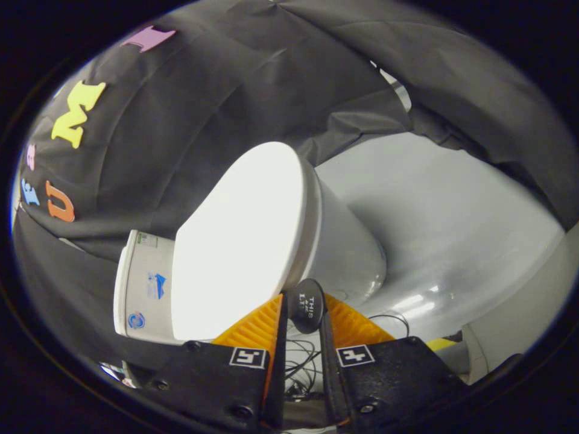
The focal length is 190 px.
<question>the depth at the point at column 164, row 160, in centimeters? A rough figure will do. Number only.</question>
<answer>74</answer>
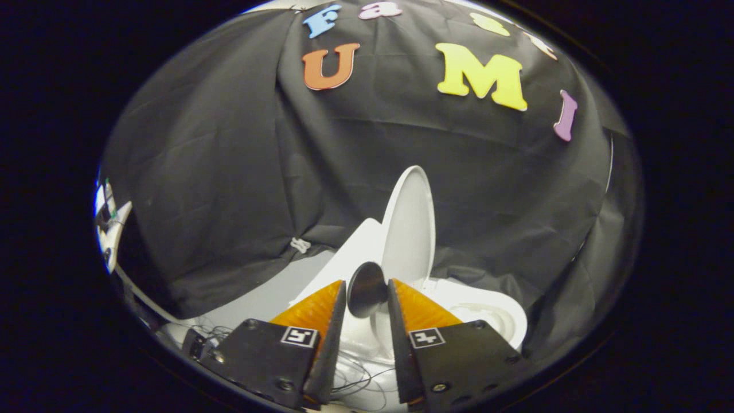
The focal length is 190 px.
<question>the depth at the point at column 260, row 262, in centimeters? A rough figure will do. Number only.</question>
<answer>104</answer>
